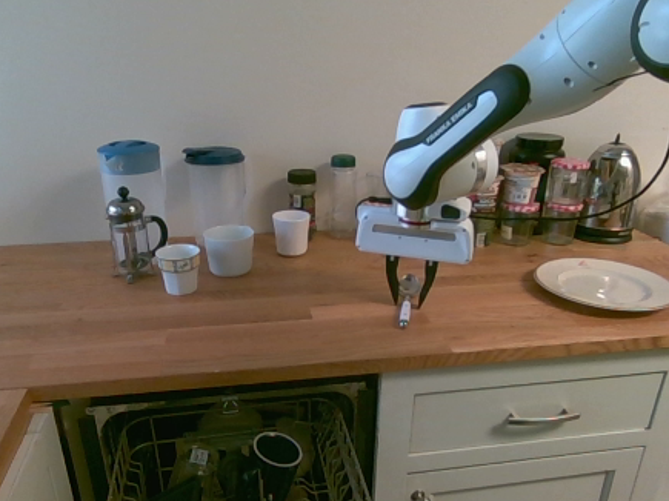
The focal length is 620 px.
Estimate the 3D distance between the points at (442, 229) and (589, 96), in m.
0.346
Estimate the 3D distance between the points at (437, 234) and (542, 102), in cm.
33.6
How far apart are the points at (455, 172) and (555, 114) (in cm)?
15.8
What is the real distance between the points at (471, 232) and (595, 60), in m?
0.371
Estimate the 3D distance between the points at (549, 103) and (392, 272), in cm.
43.2
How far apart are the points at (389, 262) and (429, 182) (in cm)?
26.5
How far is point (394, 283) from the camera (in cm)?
109.2
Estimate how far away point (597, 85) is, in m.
0.684
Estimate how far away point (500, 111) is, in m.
0.724
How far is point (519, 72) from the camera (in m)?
0.708
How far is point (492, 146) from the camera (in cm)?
89.2
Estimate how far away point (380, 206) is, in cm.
104.6
